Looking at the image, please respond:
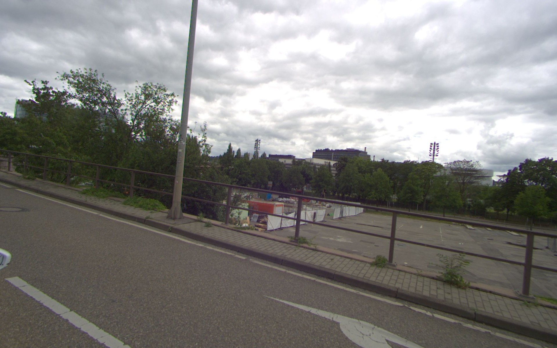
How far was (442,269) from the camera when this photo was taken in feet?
76.8

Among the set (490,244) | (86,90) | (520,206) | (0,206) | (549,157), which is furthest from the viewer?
(549,157)

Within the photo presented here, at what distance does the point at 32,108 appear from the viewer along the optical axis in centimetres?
1940

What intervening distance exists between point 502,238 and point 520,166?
4657cm

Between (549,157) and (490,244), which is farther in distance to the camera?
(549,157)

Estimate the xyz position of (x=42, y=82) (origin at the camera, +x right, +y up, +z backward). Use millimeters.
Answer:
(-15336, 6189, -18510)

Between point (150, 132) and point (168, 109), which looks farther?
point (168, 109)

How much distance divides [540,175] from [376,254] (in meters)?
74.2

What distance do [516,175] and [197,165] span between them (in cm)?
9717

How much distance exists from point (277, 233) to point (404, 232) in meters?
22.1

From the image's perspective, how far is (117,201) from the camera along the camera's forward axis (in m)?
9.22

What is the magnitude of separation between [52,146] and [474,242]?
48159mm

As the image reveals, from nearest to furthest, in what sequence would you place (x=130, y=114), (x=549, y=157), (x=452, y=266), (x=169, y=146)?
(x=169, y=146) → (x=130, y=114) → (x=452, y=266) → (x=549, y=157)

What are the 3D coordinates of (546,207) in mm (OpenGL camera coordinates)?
(57063, -5372, -61347)

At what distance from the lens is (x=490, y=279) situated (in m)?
21.5

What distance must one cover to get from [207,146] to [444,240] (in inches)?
1530

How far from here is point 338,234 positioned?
35286 millimetres

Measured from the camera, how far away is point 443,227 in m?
53.7

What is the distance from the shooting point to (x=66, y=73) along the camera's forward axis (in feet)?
40.3

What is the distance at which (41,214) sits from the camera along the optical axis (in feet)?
22.7

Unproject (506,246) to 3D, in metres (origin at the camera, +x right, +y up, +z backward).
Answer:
(31.20, -8.52, -39.34)

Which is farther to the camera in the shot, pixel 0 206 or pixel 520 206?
pixel 520 206

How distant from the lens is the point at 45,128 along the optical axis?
64.4ft
